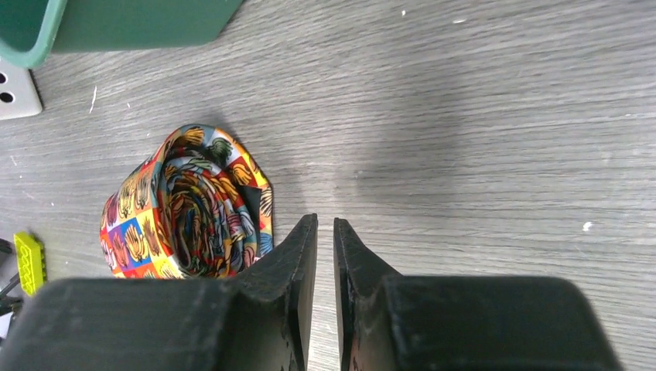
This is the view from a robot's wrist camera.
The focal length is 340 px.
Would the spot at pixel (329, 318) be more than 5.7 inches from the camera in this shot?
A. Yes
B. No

A.

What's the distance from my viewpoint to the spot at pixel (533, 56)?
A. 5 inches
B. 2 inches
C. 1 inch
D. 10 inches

A.

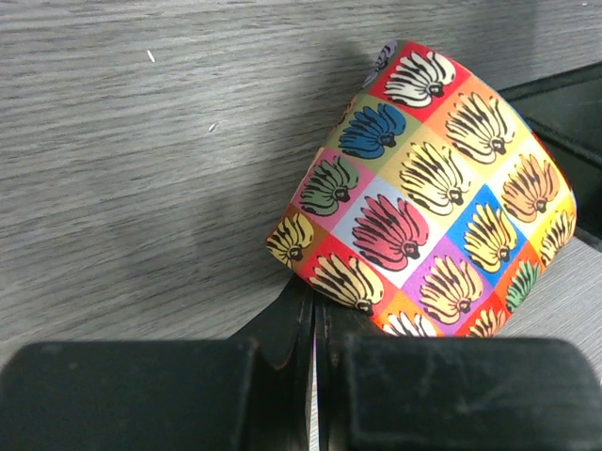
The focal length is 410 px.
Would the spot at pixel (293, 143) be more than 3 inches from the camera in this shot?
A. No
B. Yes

B.

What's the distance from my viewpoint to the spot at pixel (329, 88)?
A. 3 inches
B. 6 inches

B.

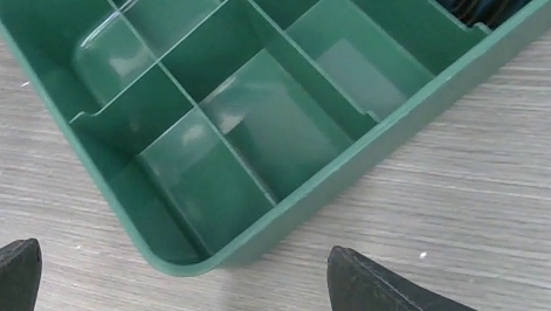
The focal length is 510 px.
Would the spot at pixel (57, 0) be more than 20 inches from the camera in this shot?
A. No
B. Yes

A.

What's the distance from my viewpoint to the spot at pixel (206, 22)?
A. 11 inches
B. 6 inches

A.

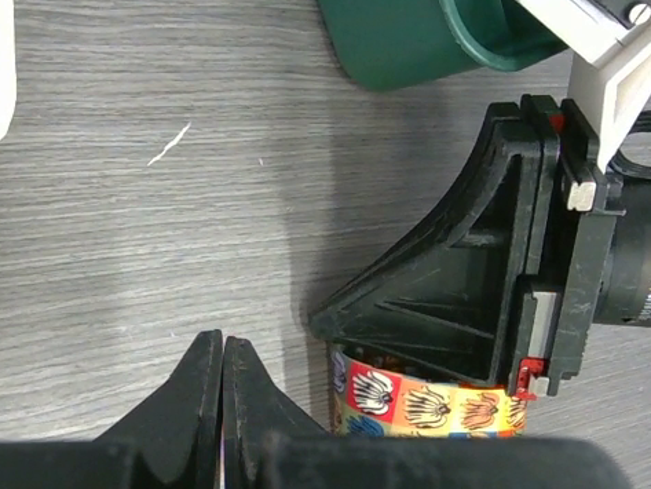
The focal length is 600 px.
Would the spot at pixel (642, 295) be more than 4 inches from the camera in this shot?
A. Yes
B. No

A.

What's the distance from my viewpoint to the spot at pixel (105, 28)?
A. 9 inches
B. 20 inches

A.

